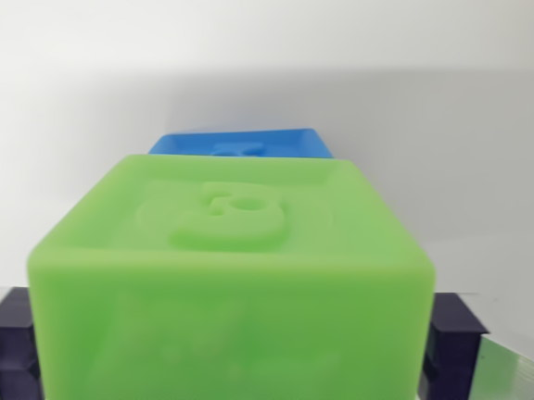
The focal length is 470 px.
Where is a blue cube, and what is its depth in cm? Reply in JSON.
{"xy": [302, 143], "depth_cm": 15.5}
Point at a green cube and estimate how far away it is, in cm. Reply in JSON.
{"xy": [203, 277], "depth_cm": 6.6}
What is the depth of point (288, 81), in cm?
16.1
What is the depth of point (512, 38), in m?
0.16
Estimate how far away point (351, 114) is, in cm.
16.4
